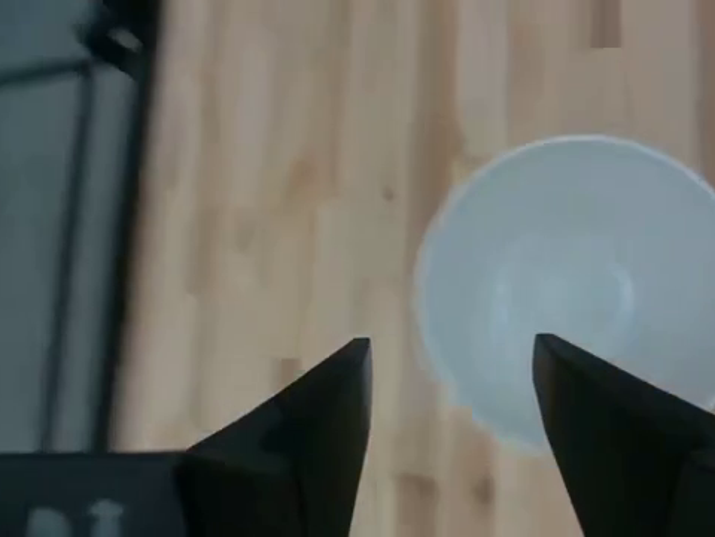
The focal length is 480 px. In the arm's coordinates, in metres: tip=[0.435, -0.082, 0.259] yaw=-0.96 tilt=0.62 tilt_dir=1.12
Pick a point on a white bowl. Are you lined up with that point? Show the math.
White bowl: pixel (584, 246)
Going straight down, the gripper lands at: (539, 361)
Offset right in the image: about 0.036 m
Offset up in the image: about 0.080 m
Image right, in the arm's axes = (cos(yaw), sin(yaw)) = (cos(-0.96), sin(-0.96)) = (0.574, -0.819)
Image up, in the arm's axes = (-sin(yaw), cos(yaw)) = (0.819, 0.574)
Move = offset right * image right + offset up * image up = 0.036 * (0.574, -0.819) + 0.080 * (0.819, 0.574) = (0.086, 0.016) m
New position = tip + move = (0.435, -0.082) + (0.086, 0.016) = (0.521, -0.066) m
Distance to move = sqrt(0.086^2 + 0.016^2) = 0.087 m
Lined up (within 0.02 m)? 0.087 >= 0.02, so no
